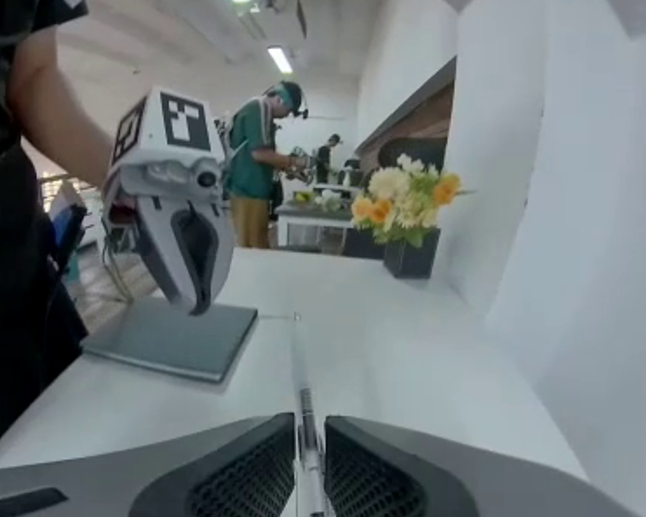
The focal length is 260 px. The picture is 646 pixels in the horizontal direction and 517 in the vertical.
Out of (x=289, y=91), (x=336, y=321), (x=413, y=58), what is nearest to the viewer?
(x=336, y=321)

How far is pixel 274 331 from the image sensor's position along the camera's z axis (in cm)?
35.6

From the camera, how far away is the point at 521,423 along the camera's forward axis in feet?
0.72

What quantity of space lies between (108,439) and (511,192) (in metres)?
0.62

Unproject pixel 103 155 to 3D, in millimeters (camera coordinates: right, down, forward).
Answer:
(-230, -115, 223)

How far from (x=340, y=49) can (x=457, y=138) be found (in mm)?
4401

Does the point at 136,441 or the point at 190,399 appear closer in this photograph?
the point at 136,441

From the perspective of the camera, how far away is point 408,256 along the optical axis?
1.848 ft

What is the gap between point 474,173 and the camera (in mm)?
521

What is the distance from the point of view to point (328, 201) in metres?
1.47

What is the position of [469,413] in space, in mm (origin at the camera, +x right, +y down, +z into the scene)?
(162, 165, 238)

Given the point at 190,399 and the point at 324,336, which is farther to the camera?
the point at 324,336

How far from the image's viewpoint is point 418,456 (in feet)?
0.20

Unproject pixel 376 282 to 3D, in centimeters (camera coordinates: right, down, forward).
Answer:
(11.4, 5.0, 54.5)

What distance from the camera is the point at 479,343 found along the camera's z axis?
1.185ft

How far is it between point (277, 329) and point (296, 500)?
231mm

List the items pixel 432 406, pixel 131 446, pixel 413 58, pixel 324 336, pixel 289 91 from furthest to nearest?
pixel 289 91 → pixel 413 58 → pixel 324 336 → pixel 432 406 → pixel 131 446

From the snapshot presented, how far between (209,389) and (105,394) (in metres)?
0.12

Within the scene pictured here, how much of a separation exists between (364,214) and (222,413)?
0.37m

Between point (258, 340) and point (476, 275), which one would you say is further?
point (476, 275)

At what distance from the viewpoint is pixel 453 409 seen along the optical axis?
0.24m

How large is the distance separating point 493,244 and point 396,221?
186 mm

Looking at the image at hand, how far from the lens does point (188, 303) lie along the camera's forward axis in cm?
19.0
